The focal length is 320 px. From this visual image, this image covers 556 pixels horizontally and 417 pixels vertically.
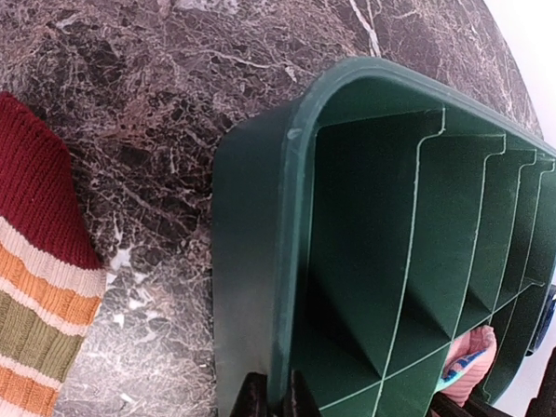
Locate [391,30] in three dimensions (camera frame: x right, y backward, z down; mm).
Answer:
(78, -185, -121)

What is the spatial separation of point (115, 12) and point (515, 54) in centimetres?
44.0

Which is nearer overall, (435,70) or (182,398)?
(182,398)

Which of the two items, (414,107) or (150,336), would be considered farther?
(150,336)

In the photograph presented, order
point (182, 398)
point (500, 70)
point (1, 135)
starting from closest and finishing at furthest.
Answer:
1. point (1, 135)
2. point (182, 398)
3. point (500, 70)

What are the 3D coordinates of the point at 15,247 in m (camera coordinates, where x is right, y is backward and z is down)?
(-0.100, -0.093, 0.014)

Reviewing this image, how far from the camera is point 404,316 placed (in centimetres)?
17.2

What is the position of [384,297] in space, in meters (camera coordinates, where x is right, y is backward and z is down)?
(0.043, -0.122, 0.036)

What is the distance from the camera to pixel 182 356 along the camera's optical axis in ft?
0.481

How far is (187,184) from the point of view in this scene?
0.448 feet

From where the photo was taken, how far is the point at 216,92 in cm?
13.6

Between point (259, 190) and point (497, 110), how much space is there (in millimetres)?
332

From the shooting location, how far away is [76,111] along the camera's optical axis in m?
0.107

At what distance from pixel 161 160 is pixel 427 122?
0.346ft

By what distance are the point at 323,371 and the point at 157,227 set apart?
0.097 m

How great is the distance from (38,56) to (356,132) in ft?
0.455

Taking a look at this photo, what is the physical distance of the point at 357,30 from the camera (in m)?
0.171

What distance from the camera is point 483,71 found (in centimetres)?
25.9

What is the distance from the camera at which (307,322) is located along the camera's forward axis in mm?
169

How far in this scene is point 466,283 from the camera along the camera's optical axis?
143 mm

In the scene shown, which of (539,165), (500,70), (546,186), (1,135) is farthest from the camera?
(500,70)

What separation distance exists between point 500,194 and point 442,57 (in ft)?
0.397
